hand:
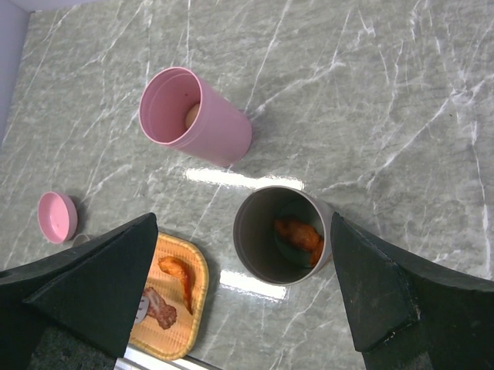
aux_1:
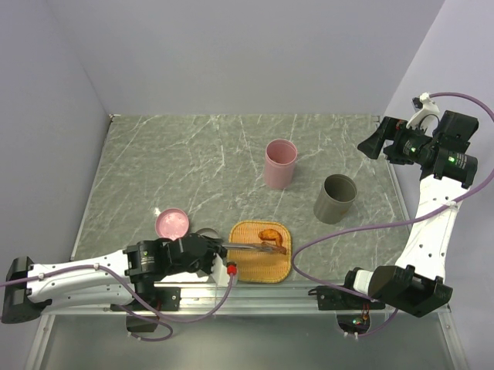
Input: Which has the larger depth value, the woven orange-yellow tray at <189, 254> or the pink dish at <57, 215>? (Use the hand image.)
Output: The pink dish
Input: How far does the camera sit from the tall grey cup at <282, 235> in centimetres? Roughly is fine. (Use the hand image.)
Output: 45 cm
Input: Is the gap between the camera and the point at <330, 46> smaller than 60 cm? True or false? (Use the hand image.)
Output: True
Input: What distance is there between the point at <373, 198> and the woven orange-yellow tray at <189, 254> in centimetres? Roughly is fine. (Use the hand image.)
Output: 31 cm
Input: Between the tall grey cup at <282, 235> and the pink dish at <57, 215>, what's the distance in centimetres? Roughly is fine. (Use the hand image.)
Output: 53 cm
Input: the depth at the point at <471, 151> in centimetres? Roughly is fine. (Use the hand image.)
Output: 39 cm
